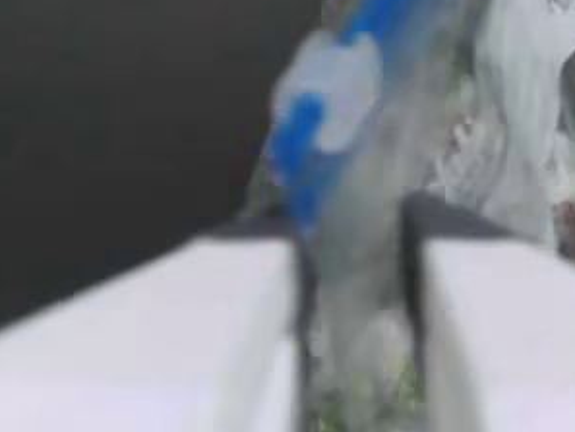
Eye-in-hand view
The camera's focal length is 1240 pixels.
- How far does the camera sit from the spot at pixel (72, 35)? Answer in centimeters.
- 37.7 cm
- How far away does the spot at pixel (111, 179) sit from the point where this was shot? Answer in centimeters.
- 34.2 cm
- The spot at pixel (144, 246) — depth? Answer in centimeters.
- 32.7 cm
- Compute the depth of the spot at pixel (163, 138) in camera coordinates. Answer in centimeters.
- 35.2 cm
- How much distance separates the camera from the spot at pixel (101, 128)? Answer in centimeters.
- 35.4 cm
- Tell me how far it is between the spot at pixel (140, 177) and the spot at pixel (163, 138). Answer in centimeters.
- 1.6 cm
